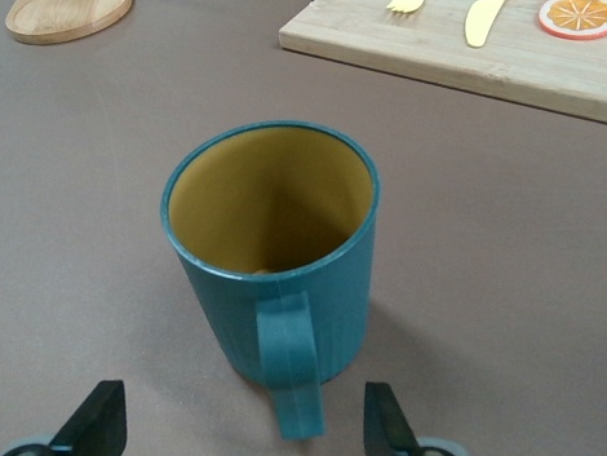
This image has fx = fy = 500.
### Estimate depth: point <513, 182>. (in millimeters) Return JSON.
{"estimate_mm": 314}

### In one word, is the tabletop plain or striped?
Plain

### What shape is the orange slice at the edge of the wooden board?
Round, like a disc

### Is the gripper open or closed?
It is open

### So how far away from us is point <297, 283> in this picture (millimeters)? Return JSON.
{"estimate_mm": 162}

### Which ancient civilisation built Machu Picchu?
Machu Picchu was built by the Inca.

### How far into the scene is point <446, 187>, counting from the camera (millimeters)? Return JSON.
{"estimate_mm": 316}

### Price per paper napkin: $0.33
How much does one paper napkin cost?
$0.33

